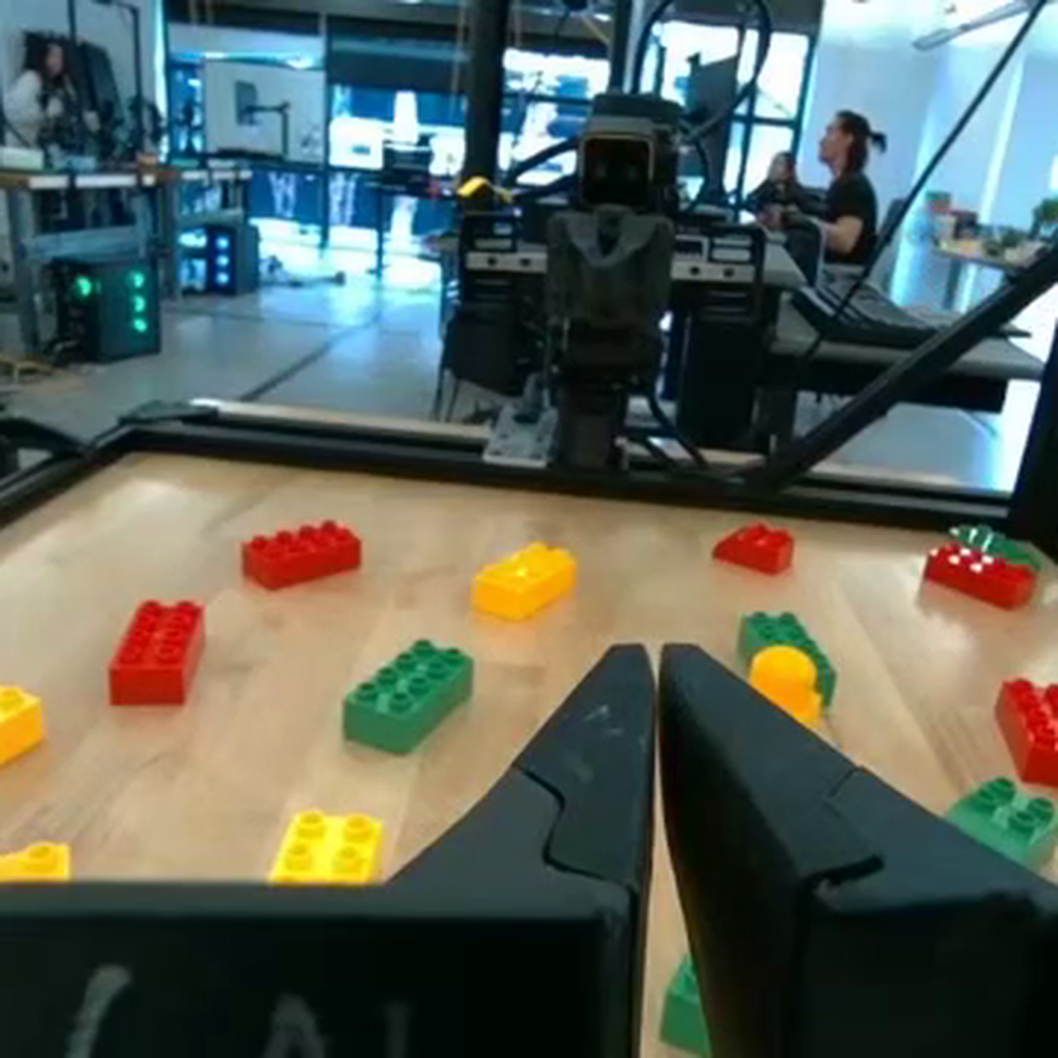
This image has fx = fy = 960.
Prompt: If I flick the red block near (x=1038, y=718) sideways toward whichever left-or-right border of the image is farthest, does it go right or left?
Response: Left.

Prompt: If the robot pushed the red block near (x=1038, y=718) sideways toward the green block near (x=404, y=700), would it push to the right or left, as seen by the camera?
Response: Left.

